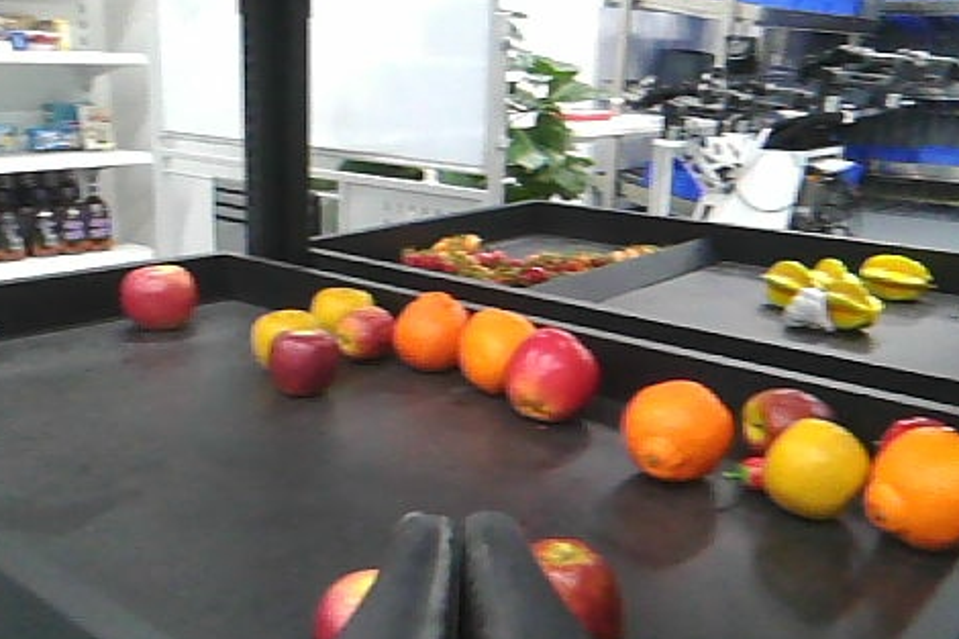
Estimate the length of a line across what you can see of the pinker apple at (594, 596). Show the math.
Physical span ≈ 6.6 cm
Opposite edges: (555, 537), (620, 634)
Span in pixels = √((620 − 555)² + (634 − 537)²) = 117 px
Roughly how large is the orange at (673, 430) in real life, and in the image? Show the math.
Physical span ≈ 9.6 cm
Opposite edges: (621, 430), (733, 430)
Span in pixels = 733 − 621 = 112 px
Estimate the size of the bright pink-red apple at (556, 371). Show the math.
Physical span ≈ 9.4 cm
Opposite edges: (517, 411), (582, 346)
Span in pixels = √((582 − 517)² + (411 − 346)²) = 92 px
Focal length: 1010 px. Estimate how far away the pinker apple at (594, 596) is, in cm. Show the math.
Distance from the camera = focal length × physical span ÷ span in pixels = 1010 × 6.6 ÷ 117 = 57.0 cm
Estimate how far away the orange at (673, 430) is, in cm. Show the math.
Distance from the camera = focal length × physical span ÷ span in pixels = 1010 × 9.6 ÷ 112 = 86.6 cm
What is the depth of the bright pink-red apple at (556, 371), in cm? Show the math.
Distance from the camera = focal length × physical span ÷ span in pixels = 1010 × 9.4 ÷ 92 = 103.2 cm
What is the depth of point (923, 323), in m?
1.45
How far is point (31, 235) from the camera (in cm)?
295.1
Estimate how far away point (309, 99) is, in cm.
150.7
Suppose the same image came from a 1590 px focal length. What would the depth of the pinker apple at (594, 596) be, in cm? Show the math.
Distance from the camera = focal length × physical span ÷ span in pixels = 1590 × 6.6 ÷ 117 = 89.7 cm
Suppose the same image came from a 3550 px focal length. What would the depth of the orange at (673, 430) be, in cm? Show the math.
Distance from the camera = focal length × physical span ÷ span in pixels = 3550 × 9.6 ÷ 112 = 304.3 cm
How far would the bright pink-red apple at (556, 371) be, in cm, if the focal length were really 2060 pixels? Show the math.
Distance from the camera = focal length × physical span ÷ span in pixels = 2060 × 9.4 ÷ 92 = 210.5 cm
